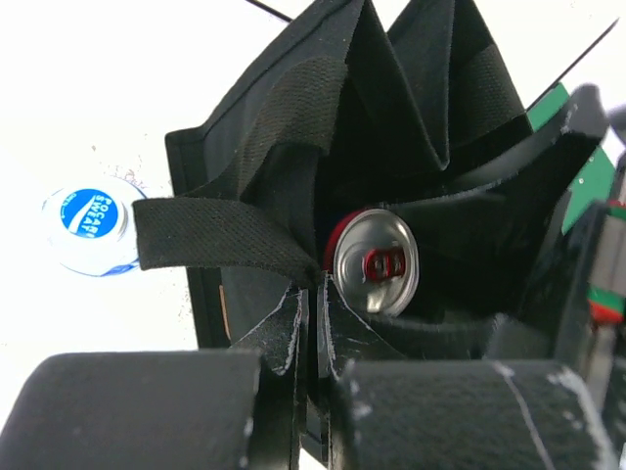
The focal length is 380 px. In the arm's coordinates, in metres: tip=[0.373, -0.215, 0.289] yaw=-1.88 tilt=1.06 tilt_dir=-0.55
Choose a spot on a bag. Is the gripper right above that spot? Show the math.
Bag: pixel (284, 107)
Going straight down, the gripper lands at: (216, 285)
Gap right in the picture: about -0.014 m, after correcting for the viewing angle (in raw pixels, the point is right of the landing spot)
Gap up in the picture: about 0.068 m
Picture right, in the arm's axes = (cos(yaw), sin(yaw)) = (cos(-1.88), sin(-1.88)) = (-0.304, -0.953)
Picture up, in the arm's axes = (-sin(yaw), cos(yaw)) = (0.953, -0.304)
Move = gap right * picture right + gap up * picture up = -0.014 * (-0.304, -0.953) + 0.068 * (0.953, -0.304) = (0.069, -0.007) m
New position = tip + move = (0.373, -0.215) + (0.069, -0.007) = (0.442, -0.222) m
Length of the move = sqrt(0.069^2 + (-0.007)^2) = 0.069 m
Lined up (within 0.02 m)? 0.069 >= 0.02, so no
